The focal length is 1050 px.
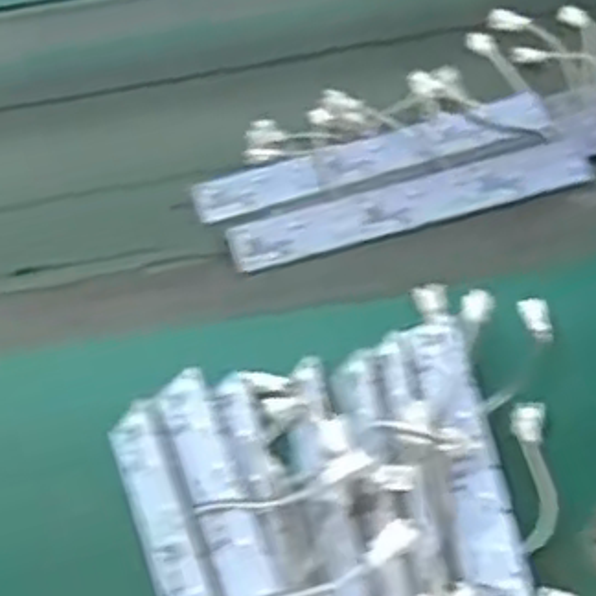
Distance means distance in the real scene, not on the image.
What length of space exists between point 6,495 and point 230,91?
35.2 centimetres

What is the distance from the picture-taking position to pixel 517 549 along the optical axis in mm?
388

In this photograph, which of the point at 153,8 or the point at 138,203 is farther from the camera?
the point at 153,8

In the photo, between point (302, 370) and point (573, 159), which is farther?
point (573, 159)

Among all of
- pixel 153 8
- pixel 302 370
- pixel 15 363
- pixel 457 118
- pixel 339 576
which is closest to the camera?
pixel 339 576

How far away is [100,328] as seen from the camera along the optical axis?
536 mm

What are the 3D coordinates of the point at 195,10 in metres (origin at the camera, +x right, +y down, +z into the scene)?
(-0.073, -0.207, 0.775)

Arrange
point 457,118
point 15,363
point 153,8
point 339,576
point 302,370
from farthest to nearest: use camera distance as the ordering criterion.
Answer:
point 153,8
point 457,118
point 15,363
point 302,370
point 339,576

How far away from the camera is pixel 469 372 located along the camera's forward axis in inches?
17.63

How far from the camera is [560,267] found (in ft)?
1.66

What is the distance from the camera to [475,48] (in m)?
0.64

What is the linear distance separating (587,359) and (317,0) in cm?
39.2

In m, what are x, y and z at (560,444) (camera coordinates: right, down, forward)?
(0.110, 0.061, 0.431)

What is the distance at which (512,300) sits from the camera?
19.45 inches

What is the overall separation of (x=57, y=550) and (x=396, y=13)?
0.43 metres

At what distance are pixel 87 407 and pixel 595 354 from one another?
0.776 ft

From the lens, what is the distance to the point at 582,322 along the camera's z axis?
46.8 centimetres

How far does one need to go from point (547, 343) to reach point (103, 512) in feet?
0.69

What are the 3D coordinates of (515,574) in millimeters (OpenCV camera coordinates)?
(81, 103, 380)

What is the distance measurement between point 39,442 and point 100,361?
0.05 m

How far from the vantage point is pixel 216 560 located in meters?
0.40

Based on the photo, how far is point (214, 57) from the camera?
2.440 feet
